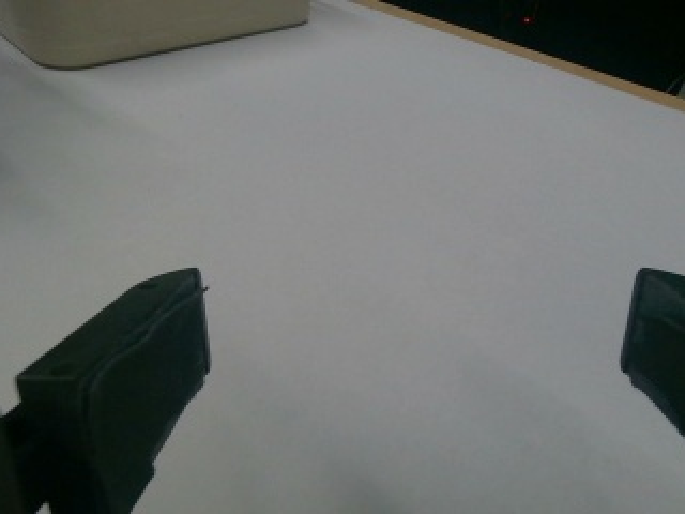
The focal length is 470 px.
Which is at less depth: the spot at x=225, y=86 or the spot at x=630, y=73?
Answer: The nearer one is the spot at x=225, y=86.
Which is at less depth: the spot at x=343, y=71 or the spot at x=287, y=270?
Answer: The nearer one is the spot at x=287, y=270.
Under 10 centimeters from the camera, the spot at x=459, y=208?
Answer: no
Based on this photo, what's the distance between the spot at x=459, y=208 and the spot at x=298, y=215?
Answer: I'd say 8.4 centimeters.
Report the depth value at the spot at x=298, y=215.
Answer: Roughly 23.1 centimeters from the viewpoint.
